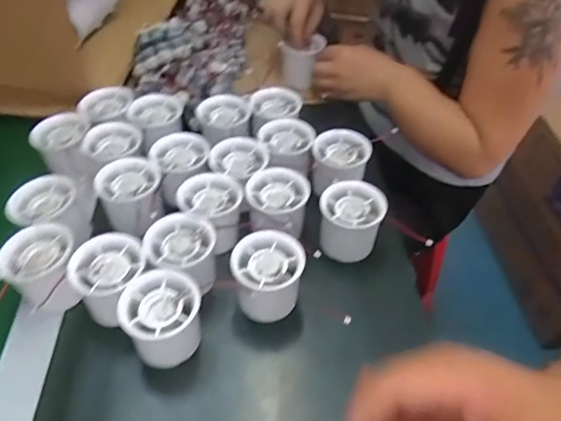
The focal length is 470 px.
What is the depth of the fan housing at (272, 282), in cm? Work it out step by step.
Edges: (267, 229), (267, 323)
Physical span: about 7.7 cm
Apparent span = 323 - 229 = 94 px
Depth = focal length * physical span / apparent span = 470 * 7.7 / 94 = 38.5 cm
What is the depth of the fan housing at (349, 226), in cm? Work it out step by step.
Edges: (353, 180), (353, 262)
Physical span: about 7.7 cm
Apparent span = 262 - 180 = 82 px
Depth = focal length * physical span / apparent span = 470 * 7.7 / 82 = 44.1 cm
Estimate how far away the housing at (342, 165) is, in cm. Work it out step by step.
Edges: (320, 133), (320, 195)
Physical span: about 6.3 cm
Apparent span = 195 - 133 = 62 px
Depth = focal length * physical span / apparent span = 470 * 6.3 / 62 = 47.8 cm
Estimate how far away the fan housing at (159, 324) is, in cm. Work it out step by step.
Edges: (159, 269), (159, 368)
Physical span: about 7.6 cm
Apparent span = 368 - 269 = 99 px
Depth = focal length * physical span / apparent span = 470 * 7.6 / 99 = 36.1 cm
